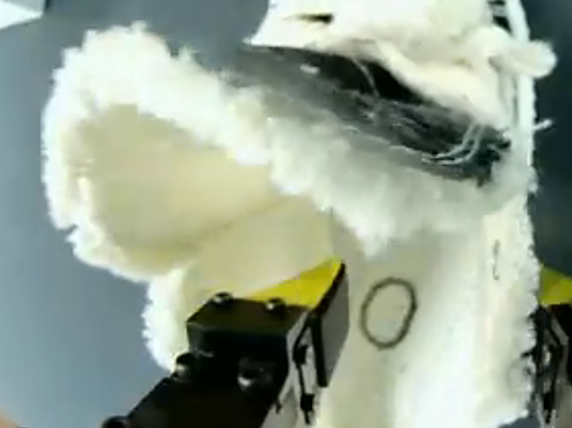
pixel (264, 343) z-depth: 8cm
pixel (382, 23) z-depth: 9cm
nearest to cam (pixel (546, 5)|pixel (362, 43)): pixel (362, 43)
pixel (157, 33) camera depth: 21cm
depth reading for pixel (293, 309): 9cm
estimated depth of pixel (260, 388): 8cm
